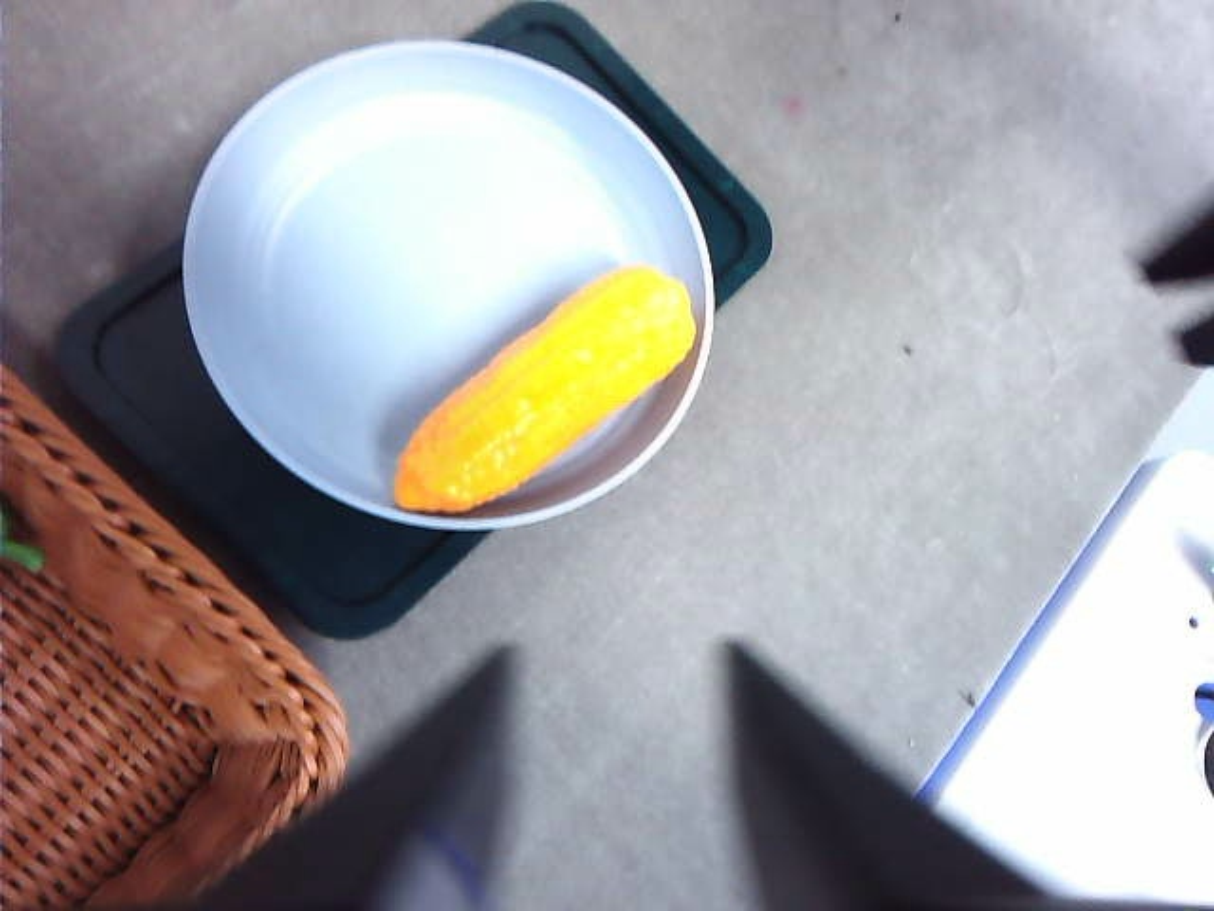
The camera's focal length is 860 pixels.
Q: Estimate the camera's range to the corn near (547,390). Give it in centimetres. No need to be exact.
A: Maybe 32cm.
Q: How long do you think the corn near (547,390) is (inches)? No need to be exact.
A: Estimated 5in.
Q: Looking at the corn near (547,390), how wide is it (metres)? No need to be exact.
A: It measures about 0.04m.
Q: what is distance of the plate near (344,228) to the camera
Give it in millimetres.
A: Close to 357mm.
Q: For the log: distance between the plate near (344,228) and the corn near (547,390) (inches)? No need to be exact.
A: It's about 5in.
